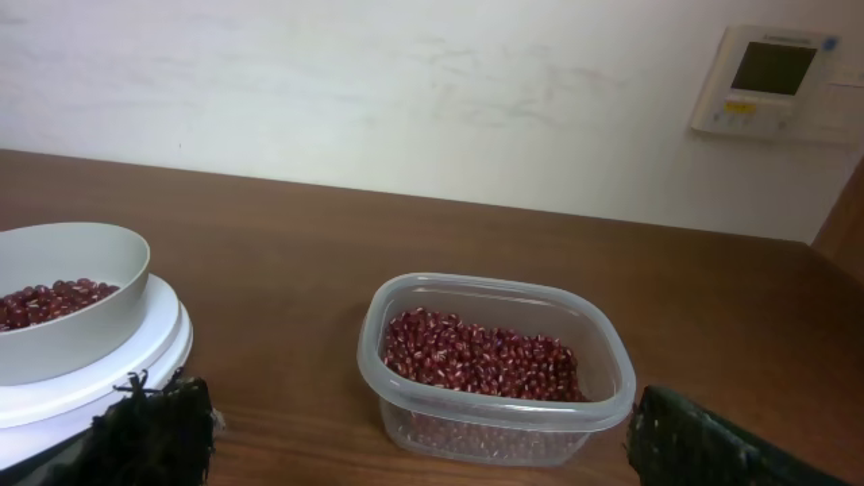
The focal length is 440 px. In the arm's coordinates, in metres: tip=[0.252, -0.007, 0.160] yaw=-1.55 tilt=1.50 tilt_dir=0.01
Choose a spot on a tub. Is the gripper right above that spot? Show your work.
Tub: at (493, 404)
Spot straight below the gripper: below the picture
Gap right in the picture ≈ 0.042 m
Gap up in the picture ≈ 0.090 m
Picture right, in the arm's axes = (cos(yaw), sin(yaw)) = (cos(-1.55), sin(-1.55)) = (0.021, -1.000)
Picture up, in the arm's axes = (-sin(yaw), cos(yaw)) = (1.000, 0.021)
Move = gap right * picture right + gap up * picture up = 0.042 * (0.021, -1.000) + 0.090 * (1.000, 0.021) = (0.091, -0.040) m
Goal = tip + move = (0.252, -0.007) + (0.091, -0.040) = (0.343, -0.047) m
Length of the move = sqrt(0.091^2 + (-0.040)^2) = 0.099 m
Lined up (within 0.02 m)? 0.099 >= 0.02, so no
